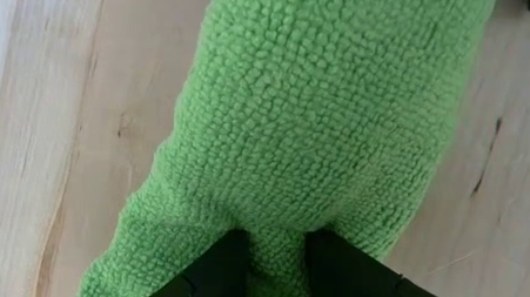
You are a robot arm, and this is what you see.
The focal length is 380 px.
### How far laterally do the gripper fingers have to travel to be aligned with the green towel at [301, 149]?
To line the gripper up with the green towel, it needs to move 0.4 cm right.

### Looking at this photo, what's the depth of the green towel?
Measured from the camera, the green towel is 9.4 cm away.

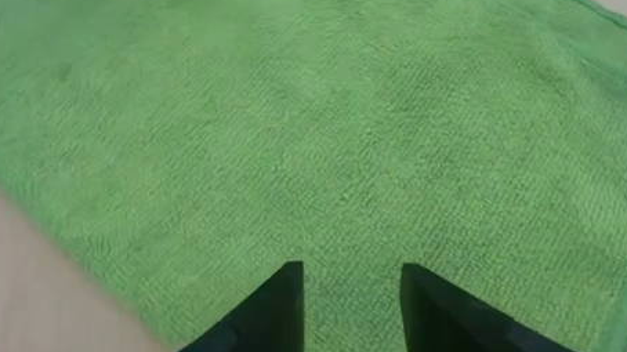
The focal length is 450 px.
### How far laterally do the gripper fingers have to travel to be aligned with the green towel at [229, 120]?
To line the gripper up with the green towel, it needs to move 4.4 cm left.

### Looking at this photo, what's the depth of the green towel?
Measured from the camera, the green towel is 17.5 cm away.

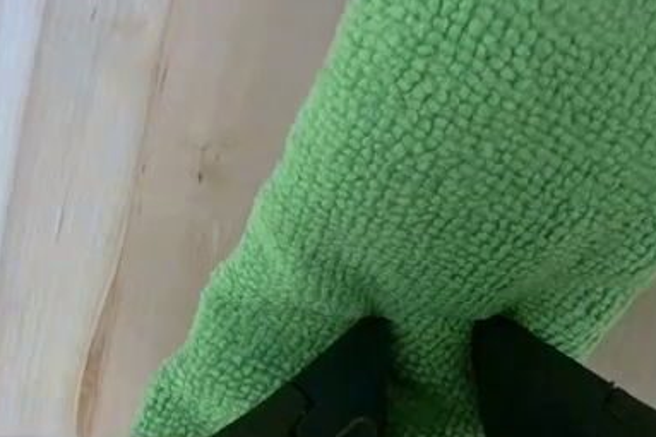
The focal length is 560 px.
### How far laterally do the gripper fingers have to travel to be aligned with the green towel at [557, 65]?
To line the gripper up with the green towel, it needs to move 1.8 cm right.

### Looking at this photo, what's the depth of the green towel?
Measured from the camera, the green towel is 8.7 cm away.

